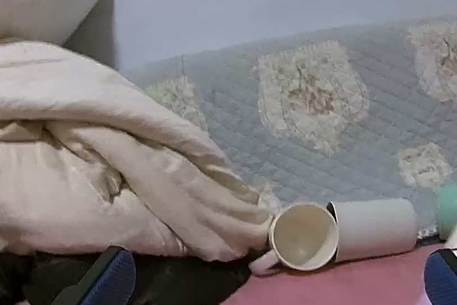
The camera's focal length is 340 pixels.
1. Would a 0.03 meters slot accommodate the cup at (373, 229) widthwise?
no
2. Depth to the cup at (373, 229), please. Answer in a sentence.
The estimated depth of the cup at (373, 229) from the camera is 0.400 meters.
